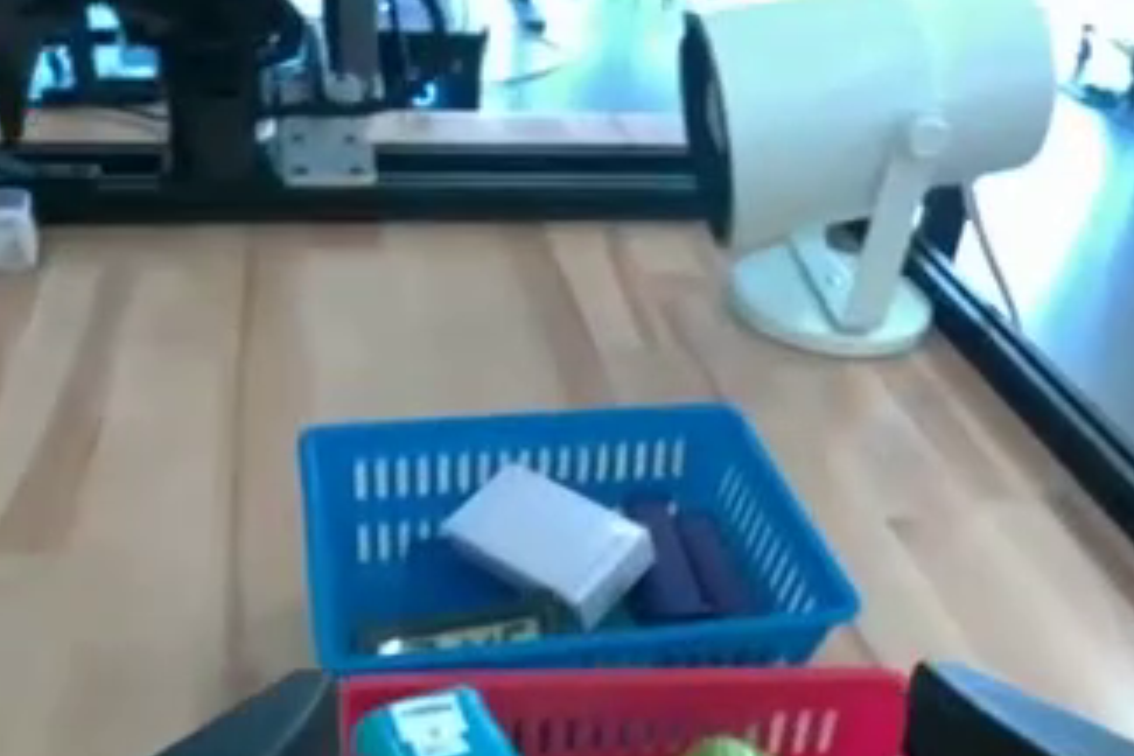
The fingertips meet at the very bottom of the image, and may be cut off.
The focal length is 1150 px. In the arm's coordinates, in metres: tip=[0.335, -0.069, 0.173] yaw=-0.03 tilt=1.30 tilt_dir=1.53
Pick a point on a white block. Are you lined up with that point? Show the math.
White block: at (547, 544)
Going straight down, the gripper lands: below the picture
Gap right in the picture ≈ -0.004 m
Gap up in the picture ≈ 0.211 m
Picture right, in the arm's axes = (cos(yaw), sin(yaw)) = (cos(-0.03), sin(-0.03)) = (1.000, -0.030)
Picture up, in the arm's axes = (-sin(yaw), cos(yaw)) = (0.030, 1.000)
Move = gap right · picture right + gap up · picture up = -0.004 · (1.000, -0.030) + 0.211 · (0.030, 1.000) = (0.002, 0.211) m
Target = tip + move = (0.335, -0.069) + (0.002, 0.211) = (0.337, 0.142) m
Distance to move = √(0.002² + 0.211²) = 0.211 m
Lined up (within 0.02 m)? 0.211 ≥ 0.02, so no
